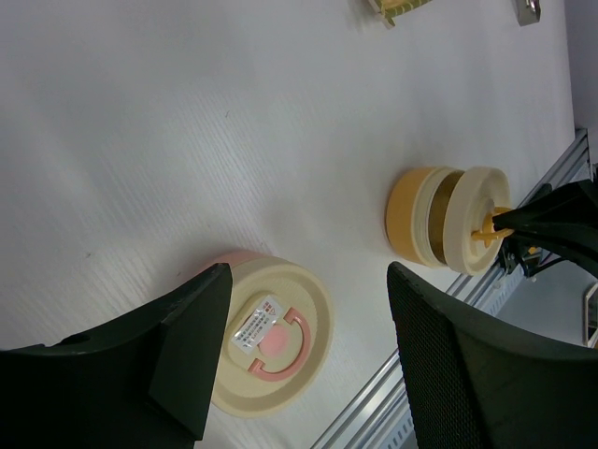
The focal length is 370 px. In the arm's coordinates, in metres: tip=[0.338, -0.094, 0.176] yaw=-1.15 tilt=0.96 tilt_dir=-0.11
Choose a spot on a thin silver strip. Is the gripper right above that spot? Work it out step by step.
Thin silver strip: pixel (380, 399)
Spot straight below the gripper: (184, 235)
Offset right in the image ≈ 0.240 m
Offset up in the image ≈ -0.227 m
Image right, in the arm's axes = (cos(yaw), sin(yaw)) = (cos(-1.15), sin(-1.15)) = (0.408, -0.913)
Image up, in the arm's axes = (-sin(yaw), cos(yaw)) = (0.913, 0.408)
Move = offset right × image right + offset up × image up = 0.240 × (0.408, -0.913) + (-0.227) × (0.913, 0.408) = (-0.109, -0.312) m
Target = tip + move = (0.338, -0.094) + (-0.109, -0.312) = (0.229, -0.406) m
Distance to move = √((-0.109)² + (-0.312)²) = 0.330 m
Lined up (within 0.02 m)? 0.330 ≥ 0.02, so no
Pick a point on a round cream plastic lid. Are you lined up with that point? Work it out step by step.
Round cream plastic lid: pixel (263, 280)
Spot straight below the gripper: (184, 235)
Offset right in the image ≈ 0.037 m
Offset up in the image ≈ -0.030 m
Image right, in the arm's axes = (cos(yaw), sin(yaw)) = (cos(-1.15), sin(-1.15)) = (0.408, -0.913)
Image up, in the arm's axes = (-sin(yaw), cos(yaw)) = (0.913, 0.408)
Move = offset right × image right + offset up × image up = 0.037 × (0.408, -0.913) + (-0.030) × (0.913, 0.408) = (-0.012, -0.046) m
Target = tip + move = (0.338, -0.094) + (-0.012, -0.046) = (0.326, -0.140) m
Distance to move = √((-0.012)² + (-0.046)²) = 0.048 m
Lined up (within 0.02 m)? 0.048 ≥ 0.02, so no
